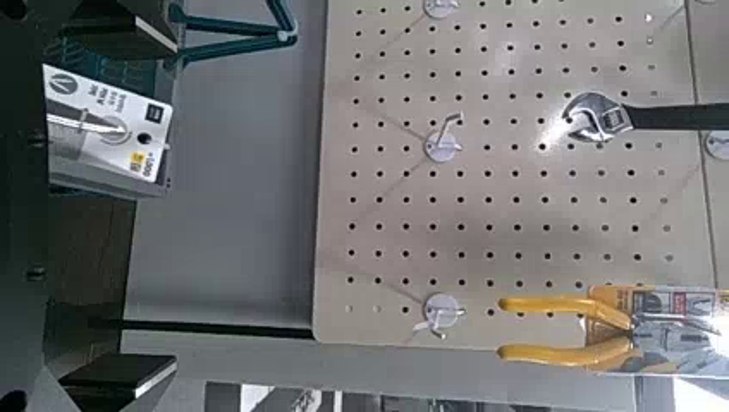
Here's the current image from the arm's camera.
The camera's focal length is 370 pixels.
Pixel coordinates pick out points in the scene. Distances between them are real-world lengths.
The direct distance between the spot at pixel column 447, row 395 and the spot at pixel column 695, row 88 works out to 41.8 centimetres.
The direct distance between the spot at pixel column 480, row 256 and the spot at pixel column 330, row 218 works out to 16.4 centimetres.
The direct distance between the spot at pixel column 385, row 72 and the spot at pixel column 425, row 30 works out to 7.0 centimetres.
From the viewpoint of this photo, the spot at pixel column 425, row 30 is 43.3 centimetres away.
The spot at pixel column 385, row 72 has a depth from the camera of 43.1 centimetres.
